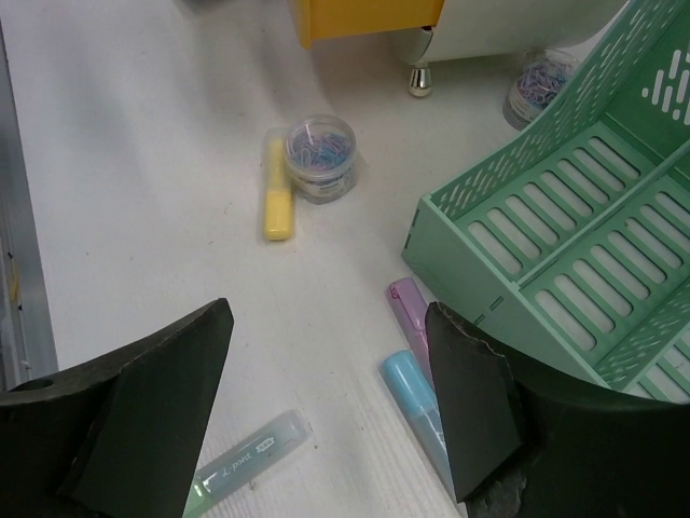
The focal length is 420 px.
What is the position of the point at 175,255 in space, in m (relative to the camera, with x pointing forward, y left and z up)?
(0.352, 0.142, 0.008)

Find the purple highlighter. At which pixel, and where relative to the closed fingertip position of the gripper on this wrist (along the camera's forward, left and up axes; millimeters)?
(404, 302), offset (173, -52, -12)

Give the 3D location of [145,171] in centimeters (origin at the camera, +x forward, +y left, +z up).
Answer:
(38.8, 18.5, 8.7)

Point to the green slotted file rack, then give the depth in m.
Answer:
[539,249], 0.361 m

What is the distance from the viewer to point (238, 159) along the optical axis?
1.298ft

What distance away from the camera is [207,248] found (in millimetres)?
355

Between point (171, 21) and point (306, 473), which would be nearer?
point (306, 473)

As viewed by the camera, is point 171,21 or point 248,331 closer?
point 248,331

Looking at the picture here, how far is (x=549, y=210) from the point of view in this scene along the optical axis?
0.378 m

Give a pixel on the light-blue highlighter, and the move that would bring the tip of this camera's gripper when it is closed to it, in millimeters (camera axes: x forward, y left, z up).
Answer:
[415,405], offset (141, -55, -80)

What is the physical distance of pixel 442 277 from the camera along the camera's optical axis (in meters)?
0.317

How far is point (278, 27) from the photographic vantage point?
18.73 inches

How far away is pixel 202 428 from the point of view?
0.405 ft

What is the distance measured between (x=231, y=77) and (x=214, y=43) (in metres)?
0.057

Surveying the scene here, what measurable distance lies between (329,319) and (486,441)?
24.7 centimetres

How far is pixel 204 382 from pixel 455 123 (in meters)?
0.378

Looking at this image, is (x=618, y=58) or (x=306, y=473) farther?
(x=618, y=58)

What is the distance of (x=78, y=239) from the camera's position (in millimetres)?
356

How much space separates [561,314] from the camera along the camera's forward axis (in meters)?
0.337
